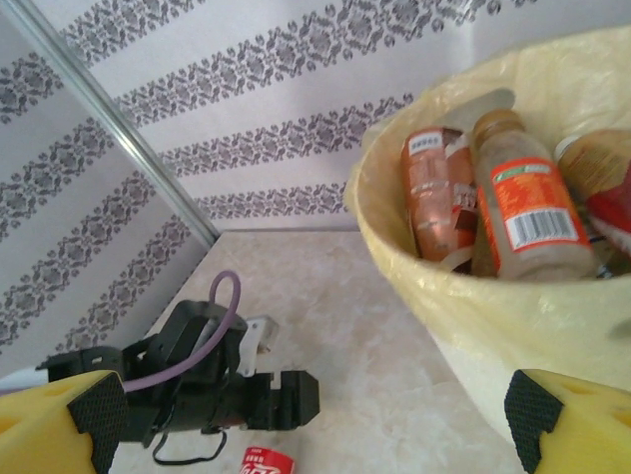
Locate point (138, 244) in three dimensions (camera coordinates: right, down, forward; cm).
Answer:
(-39.3, 1.7, 86.7)

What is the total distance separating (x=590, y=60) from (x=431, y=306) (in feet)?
0.841

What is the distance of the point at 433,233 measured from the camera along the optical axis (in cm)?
30.7

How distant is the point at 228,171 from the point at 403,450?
596 millimetres

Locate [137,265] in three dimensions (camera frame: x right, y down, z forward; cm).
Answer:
(-39.4, 6.3, 86.4)

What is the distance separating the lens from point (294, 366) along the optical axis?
58.5cm

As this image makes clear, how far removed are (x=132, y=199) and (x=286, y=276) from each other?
395mm

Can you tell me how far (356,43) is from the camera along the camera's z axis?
1.641 feet

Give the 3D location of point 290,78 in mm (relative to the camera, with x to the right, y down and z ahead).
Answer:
(-38, -234, 581)

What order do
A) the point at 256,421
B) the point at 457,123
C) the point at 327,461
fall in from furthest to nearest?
1. the point at 327,461
2. the point at 256,421
3. the point at 457,123

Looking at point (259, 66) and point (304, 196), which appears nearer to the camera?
point (259, 66)

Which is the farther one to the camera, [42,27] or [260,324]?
[42,27]

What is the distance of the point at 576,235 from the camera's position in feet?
0.789

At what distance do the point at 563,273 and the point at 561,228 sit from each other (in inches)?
1.16

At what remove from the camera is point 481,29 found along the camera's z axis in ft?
1.409

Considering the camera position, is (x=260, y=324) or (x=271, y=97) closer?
(x=260, y=324)

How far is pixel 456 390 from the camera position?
45.6 cm

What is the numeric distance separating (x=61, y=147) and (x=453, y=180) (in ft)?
2.437

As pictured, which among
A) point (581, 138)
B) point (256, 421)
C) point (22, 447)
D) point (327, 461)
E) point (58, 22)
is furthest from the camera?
point (58, 22)

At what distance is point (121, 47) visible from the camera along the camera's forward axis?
2.211 feet

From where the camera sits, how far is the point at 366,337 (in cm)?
56.5

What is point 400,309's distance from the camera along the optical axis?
57.3cm

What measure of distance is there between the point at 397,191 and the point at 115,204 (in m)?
0.695
